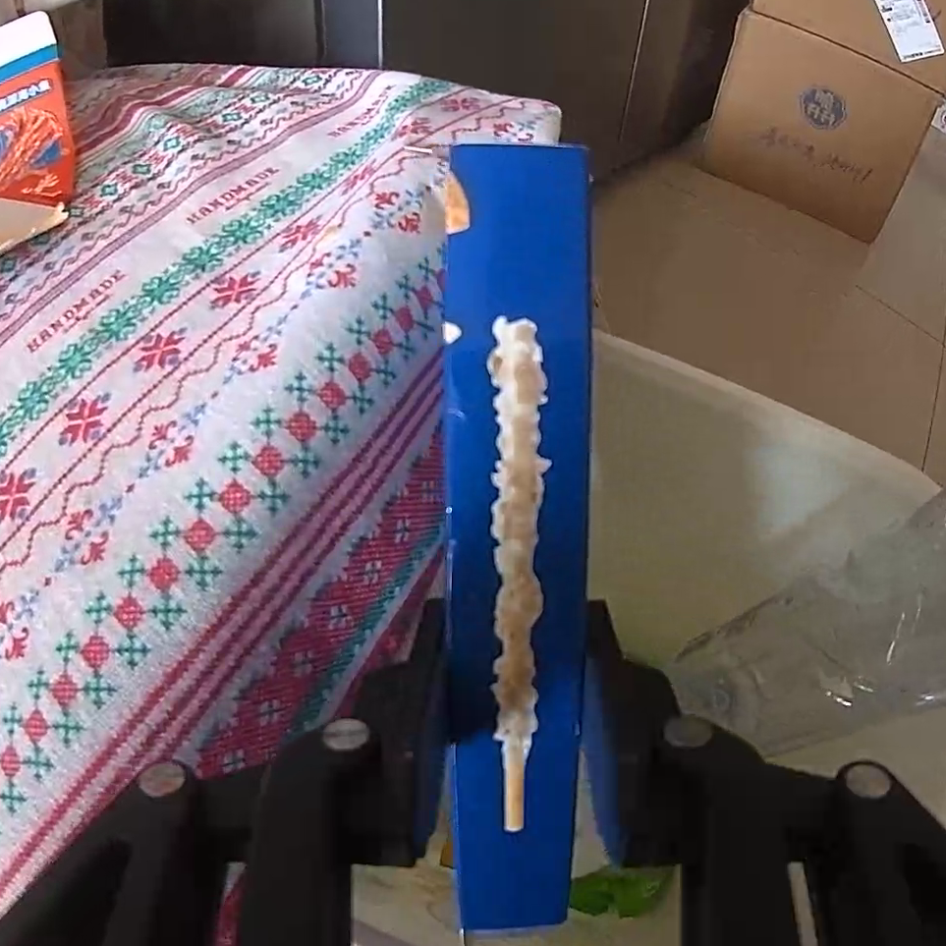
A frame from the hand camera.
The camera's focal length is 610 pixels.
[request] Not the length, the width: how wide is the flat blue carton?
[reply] About 2.2 cm.
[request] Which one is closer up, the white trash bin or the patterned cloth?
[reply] The patterned cloth.
